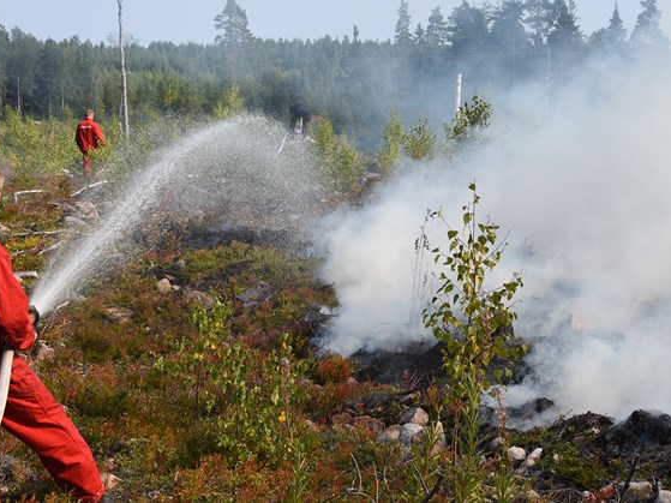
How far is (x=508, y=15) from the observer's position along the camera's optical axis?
5986 centimetres

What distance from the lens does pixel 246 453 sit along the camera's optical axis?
4.87 metres

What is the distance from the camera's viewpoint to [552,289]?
35.5ft

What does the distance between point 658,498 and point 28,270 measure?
34.1 feet

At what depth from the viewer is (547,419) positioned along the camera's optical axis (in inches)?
256

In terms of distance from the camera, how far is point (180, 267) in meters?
12.6

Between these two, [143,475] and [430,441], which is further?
[143,475]

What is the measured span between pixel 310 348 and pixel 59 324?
379 cm

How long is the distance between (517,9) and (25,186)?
5512cm

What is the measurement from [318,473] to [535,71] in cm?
5774

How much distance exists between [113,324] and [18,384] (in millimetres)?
5996

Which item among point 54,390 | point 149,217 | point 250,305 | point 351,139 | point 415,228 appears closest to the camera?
point 54,390

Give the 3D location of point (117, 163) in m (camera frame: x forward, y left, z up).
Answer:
(18.04, 6.82, 2.74)

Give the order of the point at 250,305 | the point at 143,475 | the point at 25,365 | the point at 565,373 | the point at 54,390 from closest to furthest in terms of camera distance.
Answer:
the point at 25,365, the point at 143,475, the point at 54,390, the point at 565,373, the point at 250,305

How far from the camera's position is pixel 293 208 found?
740 inches

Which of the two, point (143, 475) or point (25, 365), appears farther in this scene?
point (143, 475)

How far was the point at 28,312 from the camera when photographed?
3394 mm

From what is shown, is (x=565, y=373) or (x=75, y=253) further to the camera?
(x=75, y=253)

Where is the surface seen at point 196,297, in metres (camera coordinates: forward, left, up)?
(10.72, 2.59, -0.85)

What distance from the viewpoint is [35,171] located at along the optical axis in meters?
21.6

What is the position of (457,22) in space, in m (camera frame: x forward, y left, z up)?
(66.51, -14.13, 26.46)

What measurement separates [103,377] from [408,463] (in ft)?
12.9

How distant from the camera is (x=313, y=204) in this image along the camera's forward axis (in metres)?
19.1
